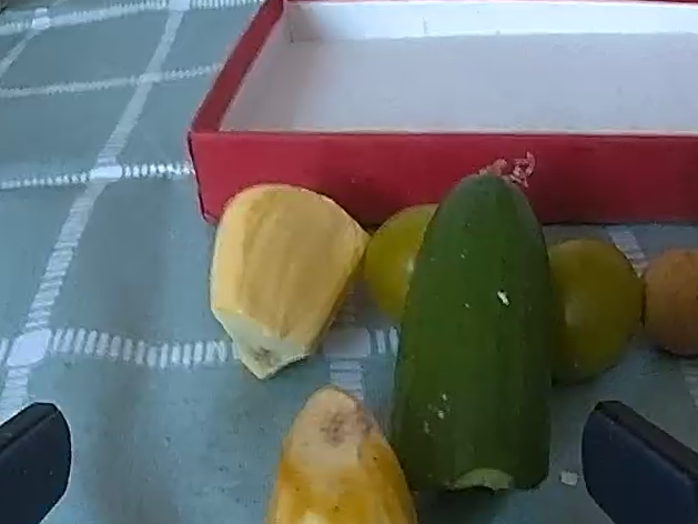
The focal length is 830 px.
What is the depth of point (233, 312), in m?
0.194
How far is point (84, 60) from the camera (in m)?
0.432
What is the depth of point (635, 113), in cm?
32.4
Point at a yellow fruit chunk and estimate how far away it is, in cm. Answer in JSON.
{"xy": [340, 523], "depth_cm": 13.1}
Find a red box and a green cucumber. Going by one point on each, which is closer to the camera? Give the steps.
Red box: at (636, 92), depth ≈ 34.3 cm
Green cucumber: at (469, 417), depth ≈ 15.4 cm
Comparison: 15.4 < 34.3
Closer to the camera: green cucumber
